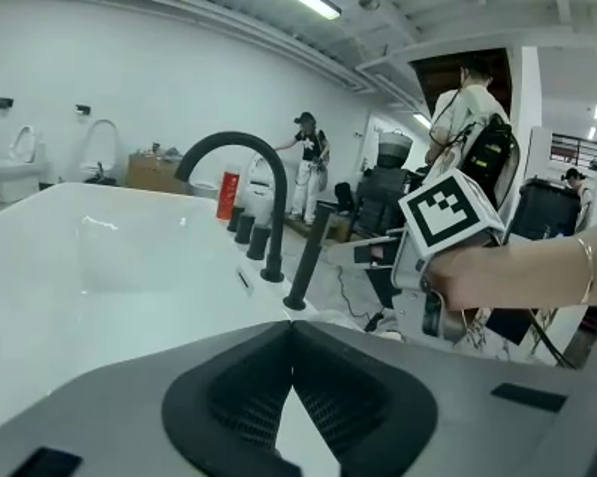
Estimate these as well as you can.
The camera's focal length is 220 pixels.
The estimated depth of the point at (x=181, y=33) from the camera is 269 centimetres.
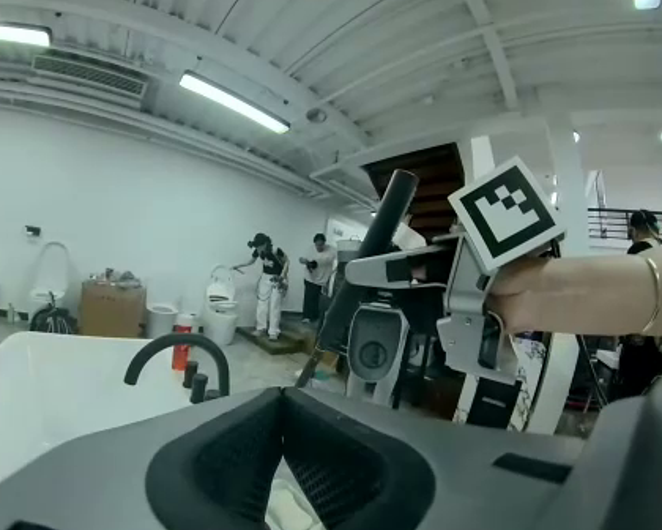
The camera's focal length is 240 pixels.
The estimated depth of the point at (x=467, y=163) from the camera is 328 centimetres.
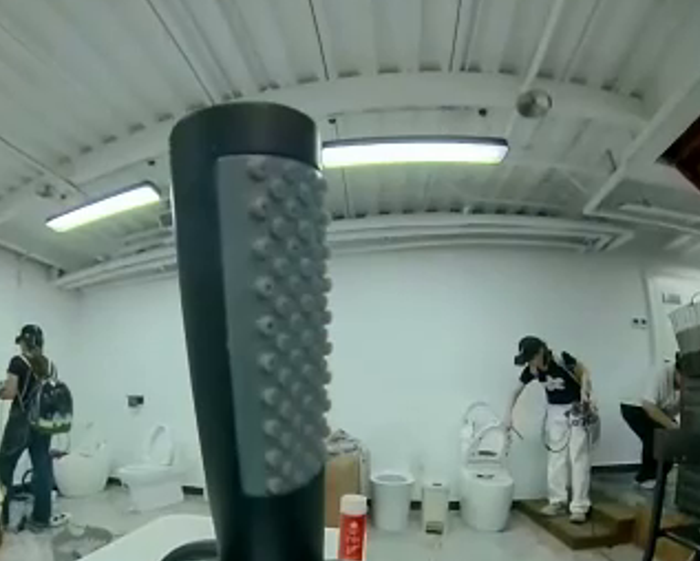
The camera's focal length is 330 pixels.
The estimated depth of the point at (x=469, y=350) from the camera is 433 centimetres.
